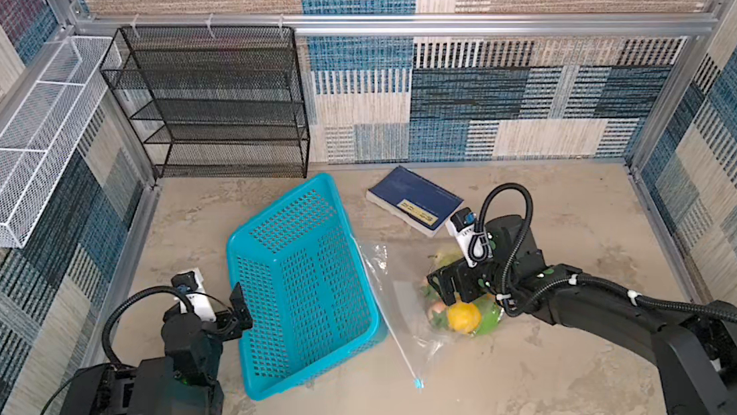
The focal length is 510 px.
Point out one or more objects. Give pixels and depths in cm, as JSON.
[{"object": "blue book", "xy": [414, 199], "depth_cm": 114.5}, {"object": "black wire shelf rack", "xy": [202, 102], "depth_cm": 111.8}]
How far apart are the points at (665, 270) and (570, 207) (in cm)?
23.3
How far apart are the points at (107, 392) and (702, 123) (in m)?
1.116
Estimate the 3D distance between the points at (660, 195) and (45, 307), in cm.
128.7
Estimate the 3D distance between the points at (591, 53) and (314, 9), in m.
0.568
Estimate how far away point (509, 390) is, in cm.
88.3
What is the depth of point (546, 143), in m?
1.235
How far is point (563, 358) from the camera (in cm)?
92.4
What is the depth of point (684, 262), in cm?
109.2
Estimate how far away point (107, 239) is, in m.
1.086
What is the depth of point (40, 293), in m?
0.861
